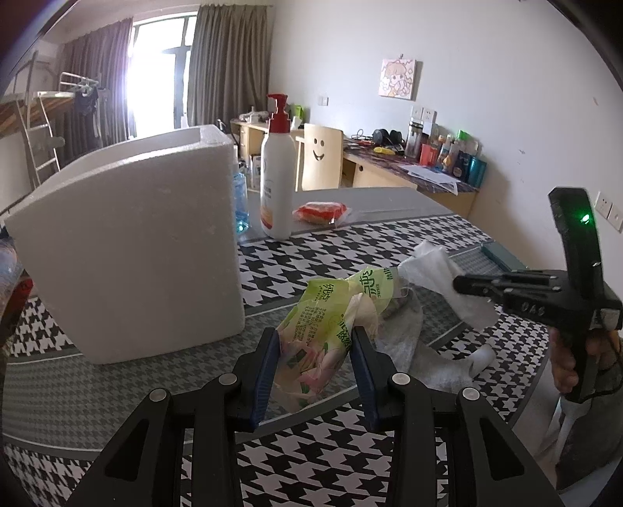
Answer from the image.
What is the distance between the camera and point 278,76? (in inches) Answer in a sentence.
The z-distance from the camera to point 278,76 is 93.9in.
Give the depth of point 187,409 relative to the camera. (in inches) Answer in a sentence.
Point 187,409 lies at roughly 2.5in from the camera.
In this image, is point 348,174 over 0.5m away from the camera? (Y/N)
Y
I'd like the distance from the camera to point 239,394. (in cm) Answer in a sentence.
The distance from the camera to point 239,394 is 7.2cm.
